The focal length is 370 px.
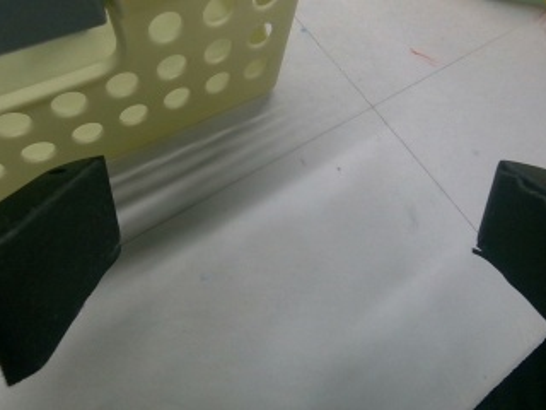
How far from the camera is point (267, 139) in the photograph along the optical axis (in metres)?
0.15

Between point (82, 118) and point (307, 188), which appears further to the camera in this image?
point (307, 188)

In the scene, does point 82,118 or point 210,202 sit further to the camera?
point 210,202

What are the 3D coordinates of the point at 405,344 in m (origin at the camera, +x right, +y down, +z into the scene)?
(0.045, 0.047, 0.126)

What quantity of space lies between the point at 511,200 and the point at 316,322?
0.07 meters

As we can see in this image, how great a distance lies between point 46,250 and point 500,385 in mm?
141

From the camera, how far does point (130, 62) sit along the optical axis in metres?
0.10

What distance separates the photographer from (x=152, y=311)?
0.12m

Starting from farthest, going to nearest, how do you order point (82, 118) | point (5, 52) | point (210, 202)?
1. point (210, 202)
2. point (82, 118)
3. point (5, 52)

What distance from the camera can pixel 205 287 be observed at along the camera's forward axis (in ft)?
0.41

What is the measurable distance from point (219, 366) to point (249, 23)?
0.11 meters

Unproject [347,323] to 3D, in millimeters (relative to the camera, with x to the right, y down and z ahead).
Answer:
(25, 40, 126)

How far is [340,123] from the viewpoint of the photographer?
156 millimetres

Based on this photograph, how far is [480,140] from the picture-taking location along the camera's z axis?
0.16 m

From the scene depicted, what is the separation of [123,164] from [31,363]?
0.291 ft

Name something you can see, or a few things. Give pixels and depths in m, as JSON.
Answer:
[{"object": "pale-yellow plastic basket", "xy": [106, 94], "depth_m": 0.109}]

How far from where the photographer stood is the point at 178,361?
0.12 meters

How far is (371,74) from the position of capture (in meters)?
0.17
